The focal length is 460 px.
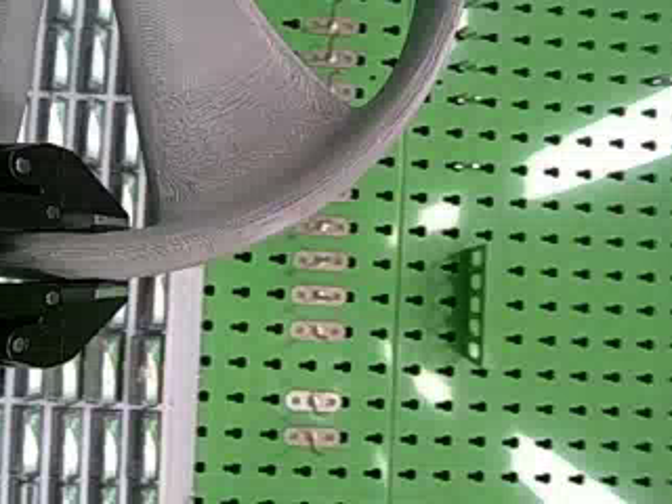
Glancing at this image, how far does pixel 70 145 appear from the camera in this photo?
0.49 meters

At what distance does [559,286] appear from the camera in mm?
681

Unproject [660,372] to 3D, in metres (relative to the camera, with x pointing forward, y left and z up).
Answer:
(0.685, -0.476, -0.178)

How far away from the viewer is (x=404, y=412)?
25.69 inches

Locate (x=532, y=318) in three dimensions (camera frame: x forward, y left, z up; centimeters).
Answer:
(67.5, -28.5, -9.7)

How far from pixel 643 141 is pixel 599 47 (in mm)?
158

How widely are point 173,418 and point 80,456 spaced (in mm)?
99

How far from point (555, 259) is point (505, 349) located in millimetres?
153

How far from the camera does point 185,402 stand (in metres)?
0.56

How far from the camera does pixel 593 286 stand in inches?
26.98

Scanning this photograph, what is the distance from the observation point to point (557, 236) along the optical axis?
0.69 m

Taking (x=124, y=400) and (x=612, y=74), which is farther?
(x=612, y=74)

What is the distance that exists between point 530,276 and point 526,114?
9.50 inches

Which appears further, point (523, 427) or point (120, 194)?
point (523, 427)

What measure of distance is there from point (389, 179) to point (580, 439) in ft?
1.55

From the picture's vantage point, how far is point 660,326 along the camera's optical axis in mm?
690

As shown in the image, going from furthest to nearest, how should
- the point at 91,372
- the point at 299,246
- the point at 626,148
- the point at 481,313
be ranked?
1. the point at 626,148
2. the point at 299,246
3. the point at 481,313
4. the point at 91,372

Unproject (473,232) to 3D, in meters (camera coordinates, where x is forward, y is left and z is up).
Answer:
(0.676, -0.200, 0.029)

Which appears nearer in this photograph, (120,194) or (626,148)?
(120,194)

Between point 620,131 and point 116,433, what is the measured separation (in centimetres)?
79.7

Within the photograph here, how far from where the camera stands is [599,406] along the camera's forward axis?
0.68 metres

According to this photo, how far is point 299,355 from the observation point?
0.65 m

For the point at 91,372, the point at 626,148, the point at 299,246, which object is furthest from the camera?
the point at 626,148
